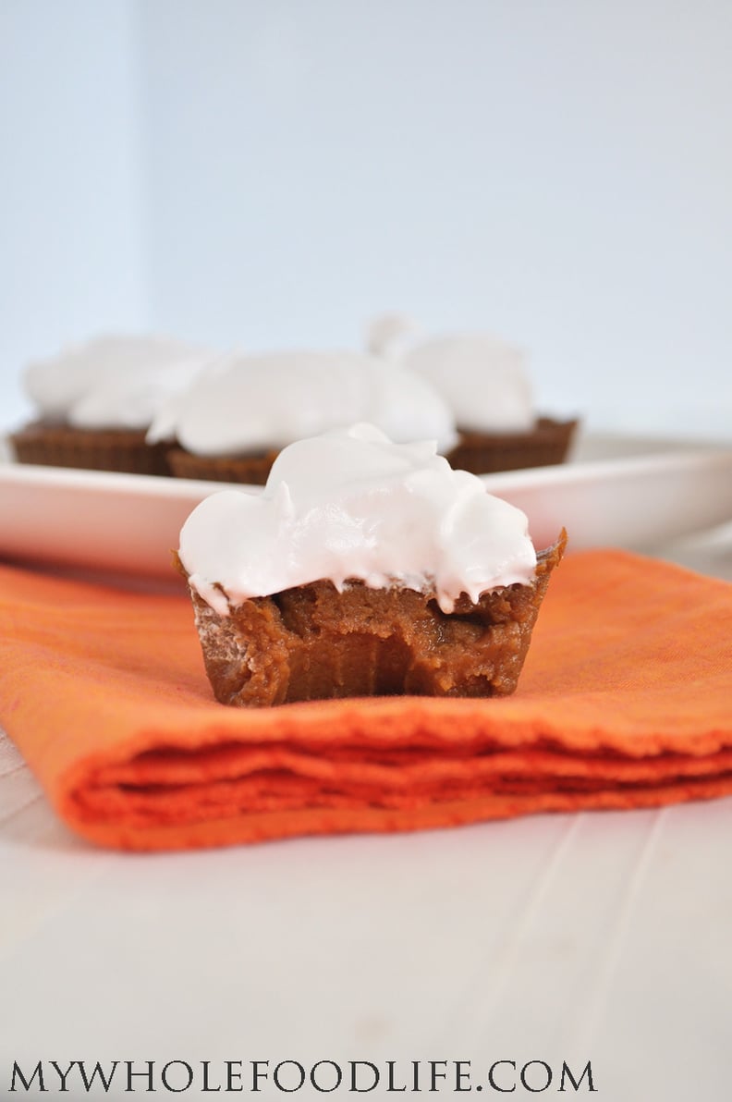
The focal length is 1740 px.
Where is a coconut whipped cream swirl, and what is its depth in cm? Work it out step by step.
Location: (358, 527)
Edge pixels: (182, 530), (526, 520)
Size in pixels = sqrt((526 - 182)^2 + (530 - 520)^2) = 344 px
True size ≈ 6.2 cm
Depth = focal length * true size / size in pixels = 1740 * 6.2 / 344 = 31.4 cm
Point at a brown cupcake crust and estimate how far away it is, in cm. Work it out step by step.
Location: (371, 641)
Edge pixels: (205, 654), (532, 627)
Size in pixels = sqrt((532 - 205)^2 + (654 - 627)^2) = 328 px
True size ≈ 5.9 cm
Depth = focal length * true size / size in pixels = 1740 * 5.9 / 328 = 31.3 cm
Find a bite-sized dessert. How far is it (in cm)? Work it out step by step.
Location: (360, 577)
Edge pixels: (182, 569), (546, 577)
Size in pixels = sqrt((546 - 182)^2 + (577 - 569)^2) = 364 px
True size ≈ 6.6 cm
Depth = focal length * true size / size in pixels = 1740 * 6.6 / 364 = 31.5 cm
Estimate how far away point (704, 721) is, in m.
0.287
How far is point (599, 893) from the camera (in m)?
0.264
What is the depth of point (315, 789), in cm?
27.9
